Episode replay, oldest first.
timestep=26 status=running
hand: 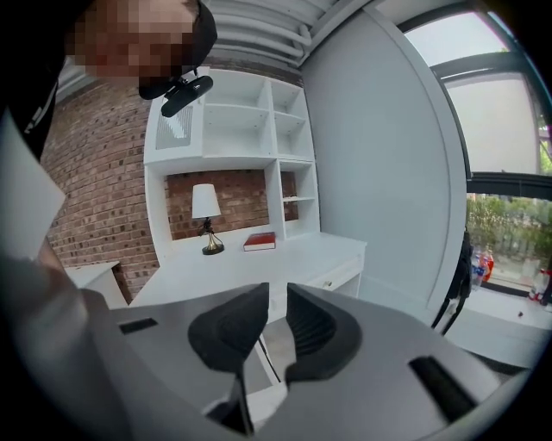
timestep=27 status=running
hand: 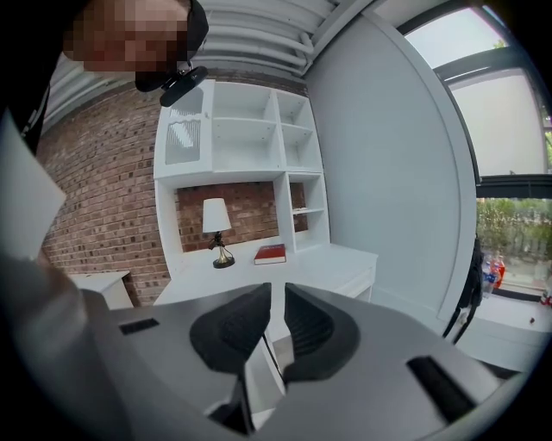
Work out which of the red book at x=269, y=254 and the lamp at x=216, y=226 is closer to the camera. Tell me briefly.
The lamp.
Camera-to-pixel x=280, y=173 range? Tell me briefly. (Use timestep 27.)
79.9 cm from the camera.
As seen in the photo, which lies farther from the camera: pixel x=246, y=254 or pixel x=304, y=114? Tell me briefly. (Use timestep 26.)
Probably pixel x=304, y=114.
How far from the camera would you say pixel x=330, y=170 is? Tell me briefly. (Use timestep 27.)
114.7 cm.
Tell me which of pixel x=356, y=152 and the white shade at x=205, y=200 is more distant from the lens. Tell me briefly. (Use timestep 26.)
Pixel x=356, y=152 sits farther back.
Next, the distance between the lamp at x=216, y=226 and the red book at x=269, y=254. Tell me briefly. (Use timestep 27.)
About 33.3 cm, straight-line.
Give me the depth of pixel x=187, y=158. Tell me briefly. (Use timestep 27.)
Maybe 53.1 cm.
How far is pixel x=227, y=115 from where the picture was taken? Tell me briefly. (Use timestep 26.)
The depth is 66.2 cm.
